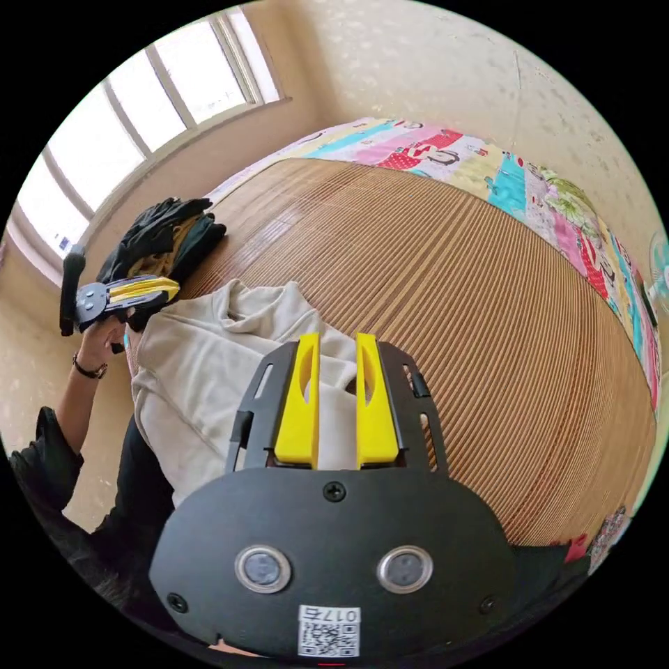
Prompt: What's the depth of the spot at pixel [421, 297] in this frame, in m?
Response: 0.25 metres

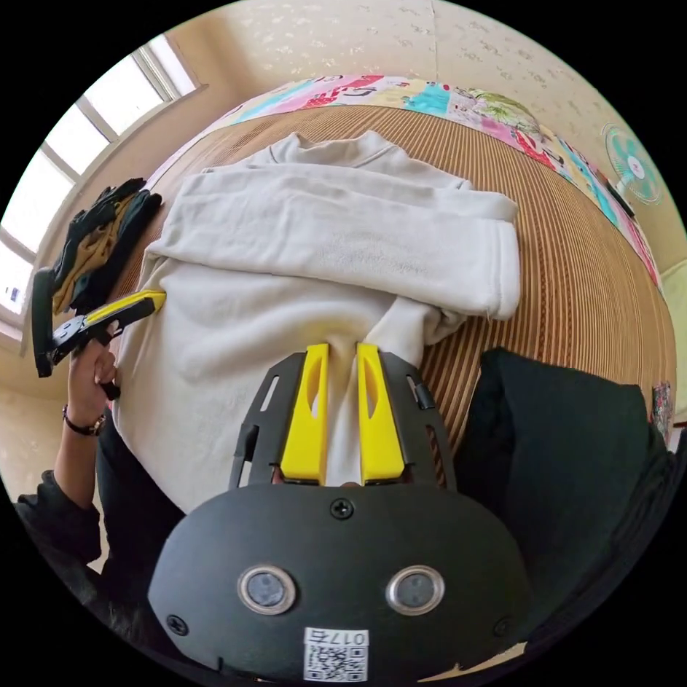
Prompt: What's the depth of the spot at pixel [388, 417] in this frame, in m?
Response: 0.08 metres

